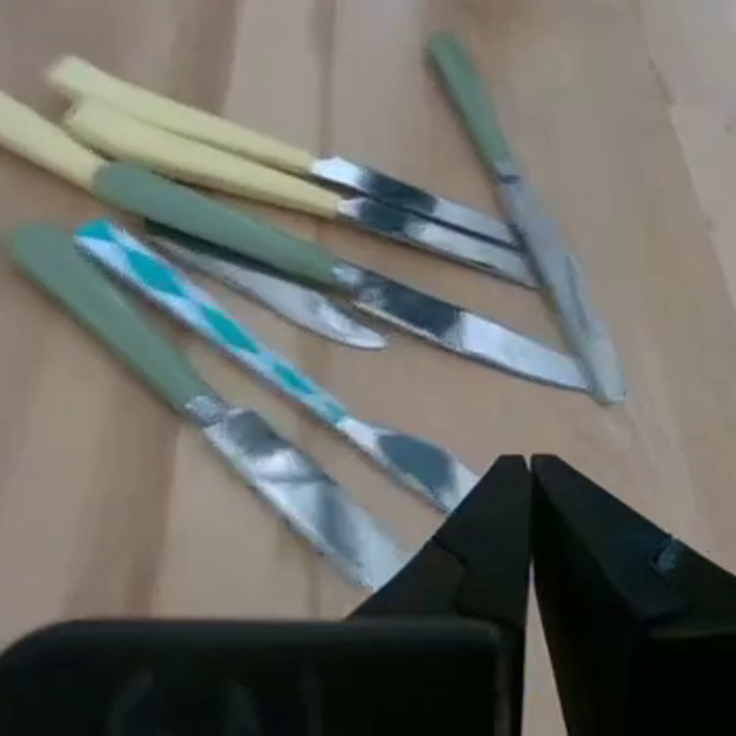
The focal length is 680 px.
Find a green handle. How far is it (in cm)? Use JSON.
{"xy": [46, 255], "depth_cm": 23.3}
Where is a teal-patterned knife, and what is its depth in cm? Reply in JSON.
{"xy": [418, 463], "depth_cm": 23.4}
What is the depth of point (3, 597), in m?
0.186
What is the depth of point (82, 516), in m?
0.201
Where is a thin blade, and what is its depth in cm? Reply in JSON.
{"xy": [338, 172], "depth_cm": 28.9}
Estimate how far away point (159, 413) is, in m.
0.223
